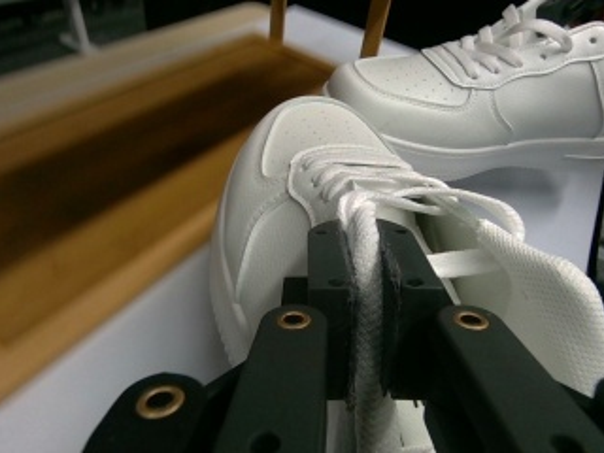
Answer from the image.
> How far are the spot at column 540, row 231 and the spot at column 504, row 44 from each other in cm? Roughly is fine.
17
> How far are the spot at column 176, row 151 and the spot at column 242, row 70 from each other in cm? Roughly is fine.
17
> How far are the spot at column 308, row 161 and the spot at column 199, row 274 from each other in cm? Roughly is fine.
14
